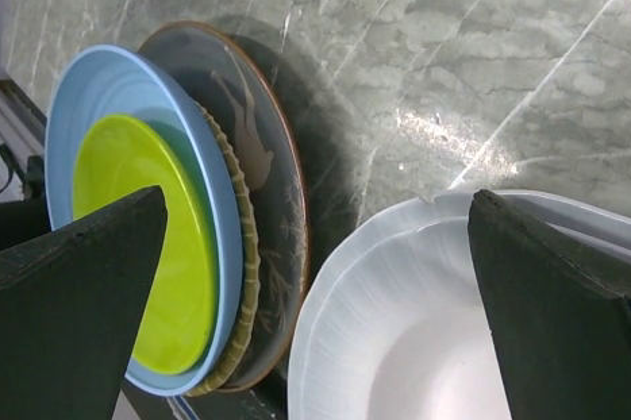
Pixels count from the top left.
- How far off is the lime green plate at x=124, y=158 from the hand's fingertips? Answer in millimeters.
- 199 mm
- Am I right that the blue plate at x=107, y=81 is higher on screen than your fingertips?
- yes
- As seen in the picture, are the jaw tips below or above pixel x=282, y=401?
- above
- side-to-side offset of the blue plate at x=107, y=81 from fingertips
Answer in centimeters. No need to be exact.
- left 13 cm
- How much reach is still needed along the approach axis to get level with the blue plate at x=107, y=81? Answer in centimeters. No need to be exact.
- 15 cm
